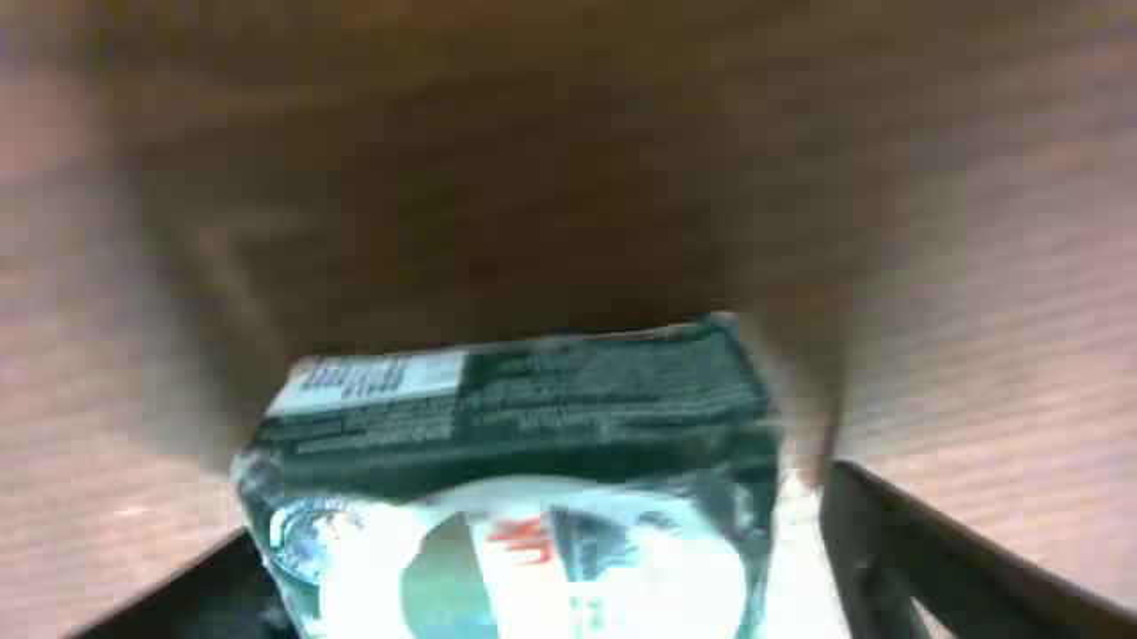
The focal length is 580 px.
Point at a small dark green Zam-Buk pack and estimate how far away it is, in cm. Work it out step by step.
Location: (510, 490)
Endpoints: (233, 476), (777, 476)
Apparent size = 777 - 233 = 544 px
Physical size: about 5.9 cm
Distance from the camera = focal length * physical size / apparent size = 580 * 5.9 / 544 = 6.3 cm
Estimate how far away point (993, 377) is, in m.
0.090
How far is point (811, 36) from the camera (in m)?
0.066
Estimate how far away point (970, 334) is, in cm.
8.6
